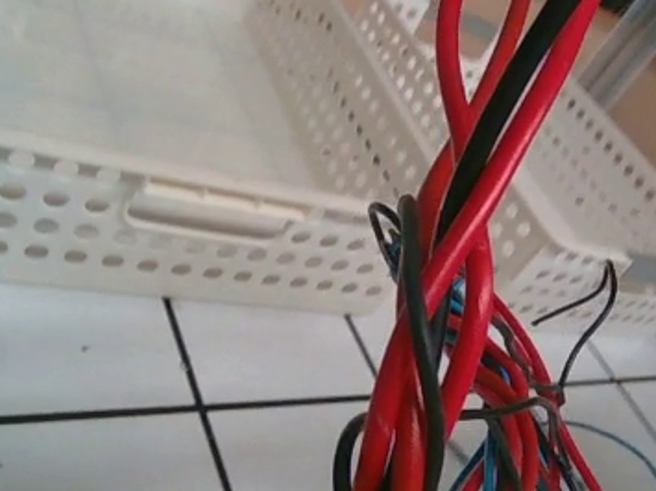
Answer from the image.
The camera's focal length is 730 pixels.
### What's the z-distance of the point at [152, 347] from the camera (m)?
The camera is 0.310 m from the point at [152, 347].

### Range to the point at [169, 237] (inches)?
Its depth is about 11.8 in.

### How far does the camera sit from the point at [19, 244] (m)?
Maybe 0.281 m.

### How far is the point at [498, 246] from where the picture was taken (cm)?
Somewhere near 42.3 cm.

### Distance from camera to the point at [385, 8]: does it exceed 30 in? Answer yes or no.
No

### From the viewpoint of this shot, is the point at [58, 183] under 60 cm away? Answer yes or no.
Yes

